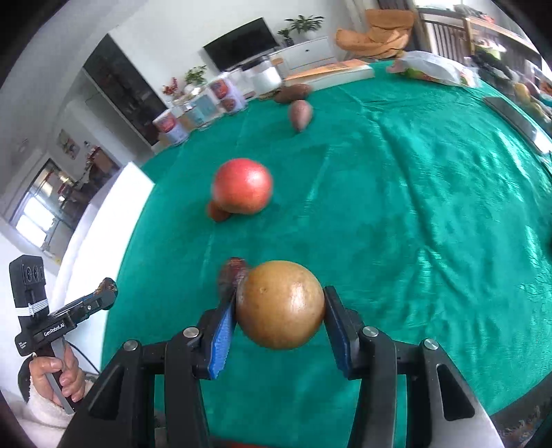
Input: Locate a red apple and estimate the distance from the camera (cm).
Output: (242, 190), 20.4 centimeters
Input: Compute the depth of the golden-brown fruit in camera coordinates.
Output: 8.5 centimeters
